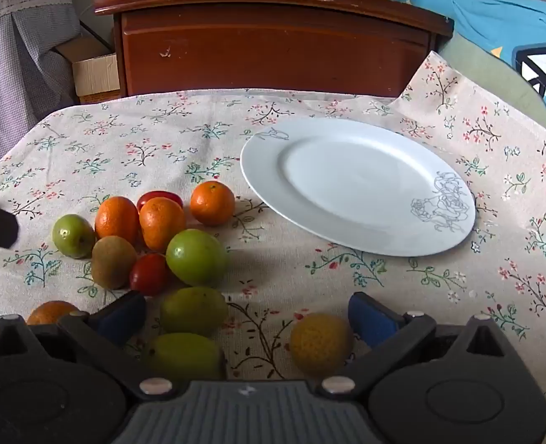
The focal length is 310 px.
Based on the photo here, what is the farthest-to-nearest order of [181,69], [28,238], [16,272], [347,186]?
[181,69] > [347,186] > [28,238] > [16,272]

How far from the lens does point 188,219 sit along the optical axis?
205 mm

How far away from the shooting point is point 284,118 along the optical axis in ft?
1.143

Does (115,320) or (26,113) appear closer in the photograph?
(115,320)

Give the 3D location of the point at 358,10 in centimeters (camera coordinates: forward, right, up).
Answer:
(31.8, 11.6, 26.8)

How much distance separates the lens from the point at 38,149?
0.280m

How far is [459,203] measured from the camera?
0.227 m

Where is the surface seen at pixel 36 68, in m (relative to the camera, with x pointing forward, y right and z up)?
(0.381, -0.414, 0.277)

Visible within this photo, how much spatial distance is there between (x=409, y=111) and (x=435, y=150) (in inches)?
4.29

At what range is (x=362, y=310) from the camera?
0.122 m

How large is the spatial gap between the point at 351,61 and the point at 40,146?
1.376 feet

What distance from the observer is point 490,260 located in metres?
0.192

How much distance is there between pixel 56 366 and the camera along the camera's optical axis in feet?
0.169

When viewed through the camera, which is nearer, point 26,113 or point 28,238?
point 28,238

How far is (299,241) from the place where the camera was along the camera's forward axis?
19.7 cm

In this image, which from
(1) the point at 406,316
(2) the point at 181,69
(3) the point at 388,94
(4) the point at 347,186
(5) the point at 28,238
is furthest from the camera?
(3) the point at 388,94

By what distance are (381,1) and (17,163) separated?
48.6 cm

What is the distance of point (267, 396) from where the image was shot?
54mm

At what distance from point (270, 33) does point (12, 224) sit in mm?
363

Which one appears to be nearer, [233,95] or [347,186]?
[347,186]

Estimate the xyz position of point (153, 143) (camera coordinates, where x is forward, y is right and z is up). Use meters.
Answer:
(0.293, -0.120, 0.081)

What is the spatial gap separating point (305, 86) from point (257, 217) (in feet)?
0.892

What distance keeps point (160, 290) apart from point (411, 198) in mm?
203
